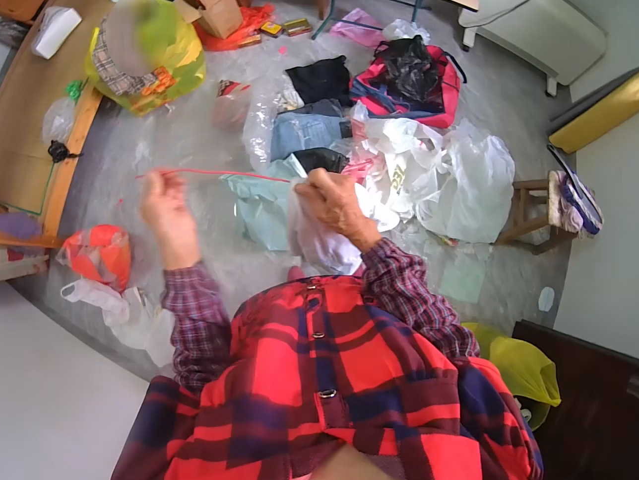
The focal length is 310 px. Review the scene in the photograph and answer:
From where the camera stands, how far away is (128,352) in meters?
1.27

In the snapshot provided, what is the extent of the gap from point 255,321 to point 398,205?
2.909ft

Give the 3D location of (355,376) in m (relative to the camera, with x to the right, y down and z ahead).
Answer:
(0.037, 0.127, 0.266)

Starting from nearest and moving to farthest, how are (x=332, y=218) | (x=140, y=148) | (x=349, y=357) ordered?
(x=349, y=357), (x=332, y=218), (x=140, y=148)

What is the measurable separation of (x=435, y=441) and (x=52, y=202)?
163.8 centimetres

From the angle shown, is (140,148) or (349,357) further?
(140,148)

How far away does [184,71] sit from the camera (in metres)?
1.16

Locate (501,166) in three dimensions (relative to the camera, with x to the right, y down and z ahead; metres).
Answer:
(0.732, -0.278, 1.038)

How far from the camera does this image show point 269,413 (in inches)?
8.54

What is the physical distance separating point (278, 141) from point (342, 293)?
866mm

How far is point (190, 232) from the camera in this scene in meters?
0.36

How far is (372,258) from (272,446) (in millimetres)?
296

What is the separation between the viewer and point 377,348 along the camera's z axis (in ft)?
0.98

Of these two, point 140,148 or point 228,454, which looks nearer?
point 228,454

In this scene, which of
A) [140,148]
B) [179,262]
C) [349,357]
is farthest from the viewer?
[140,148]

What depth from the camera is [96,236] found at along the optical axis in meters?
1.09

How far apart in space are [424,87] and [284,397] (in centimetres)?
136.5

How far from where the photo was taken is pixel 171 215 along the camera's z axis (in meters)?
0.34

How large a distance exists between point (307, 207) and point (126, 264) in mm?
1182

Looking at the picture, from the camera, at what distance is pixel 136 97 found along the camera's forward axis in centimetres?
112.0

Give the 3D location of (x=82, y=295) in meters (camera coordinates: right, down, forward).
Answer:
(-1.023, 0.256, 1.032)

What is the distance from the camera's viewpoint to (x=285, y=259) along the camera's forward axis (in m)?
1.30
